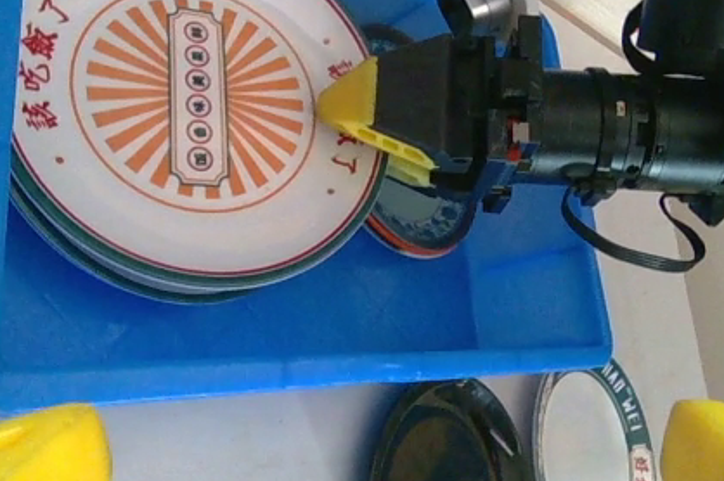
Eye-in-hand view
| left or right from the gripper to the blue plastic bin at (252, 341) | Left |
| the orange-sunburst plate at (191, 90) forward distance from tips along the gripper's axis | 0.227m |
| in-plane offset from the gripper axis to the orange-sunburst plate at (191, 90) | 0.086m left, then 0.024m down |
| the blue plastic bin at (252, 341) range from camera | 0.345m |
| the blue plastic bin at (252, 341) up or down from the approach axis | Down |
